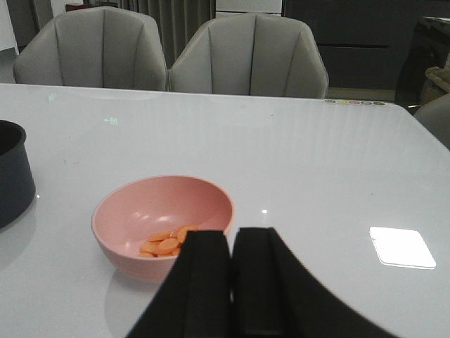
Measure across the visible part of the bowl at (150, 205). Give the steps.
Real size ≈ 13.2 cm
Opposite edges: (107, 257), (211, 183)
Size in the image = √((211 - 107)² + (257 - 183)²) = 128 px
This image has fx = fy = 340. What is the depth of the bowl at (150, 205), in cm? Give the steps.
Depth = focal length · real size / size in the image = 340 · 13.2 / 128 = 35.1 cm
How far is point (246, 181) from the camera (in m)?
0.48
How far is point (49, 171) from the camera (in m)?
0.51
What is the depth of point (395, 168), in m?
0.52
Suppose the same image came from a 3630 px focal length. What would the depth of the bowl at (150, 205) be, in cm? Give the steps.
Depth = focal length · real size / size in the image = 3630 · 13.2 / 128 = 374.3 cm
